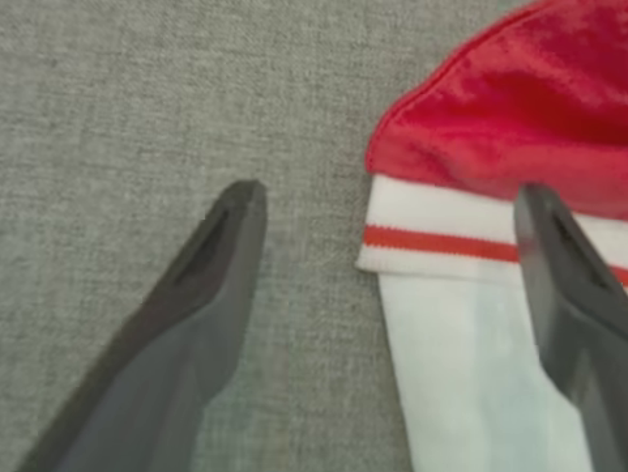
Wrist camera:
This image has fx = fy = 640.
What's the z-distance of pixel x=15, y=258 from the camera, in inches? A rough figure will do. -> approximately 5 in
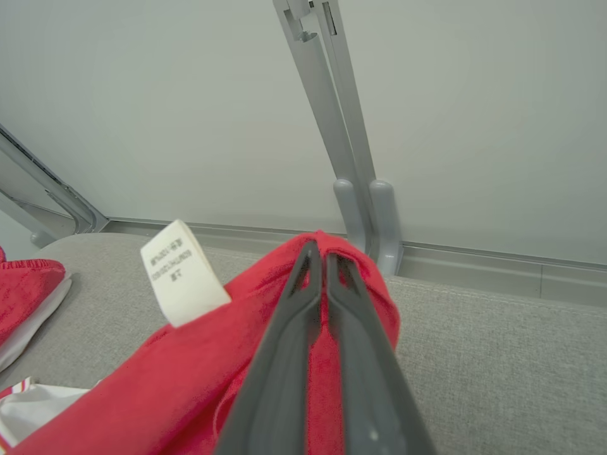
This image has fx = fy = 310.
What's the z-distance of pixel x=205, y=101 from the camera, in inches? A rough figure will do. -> approximately 21 in
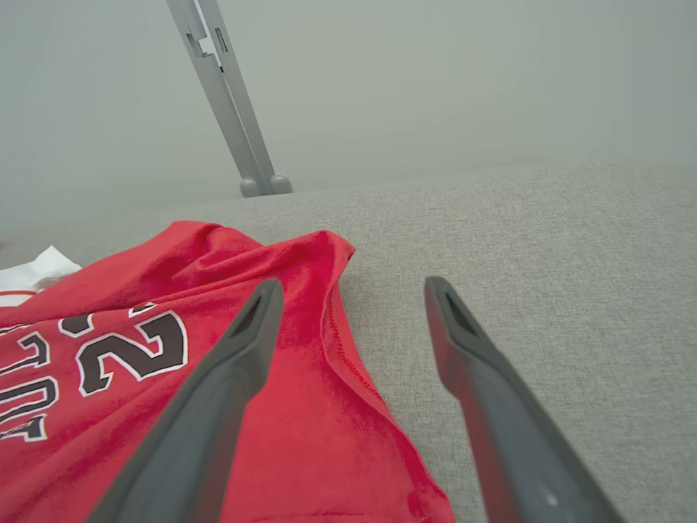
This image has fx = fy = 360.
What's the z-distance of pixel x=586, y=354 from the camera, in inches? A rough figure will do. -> approximately 8 in
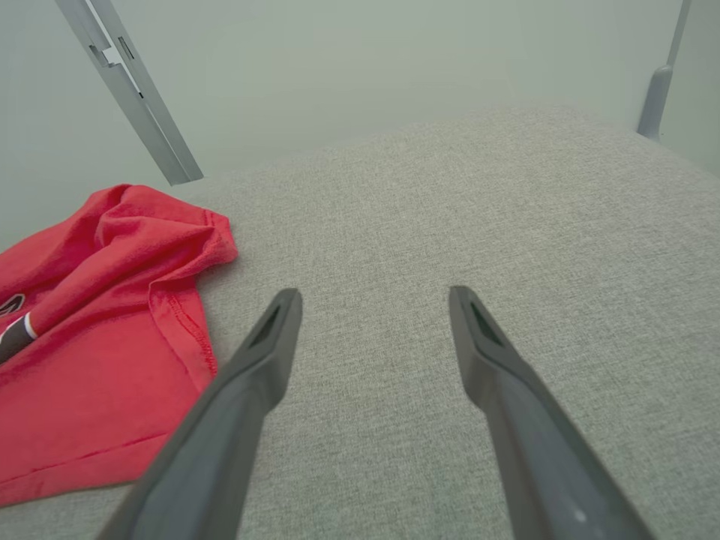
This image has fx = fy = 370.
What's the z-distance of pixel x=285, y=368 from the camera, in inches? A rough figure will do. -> approximately 3 in
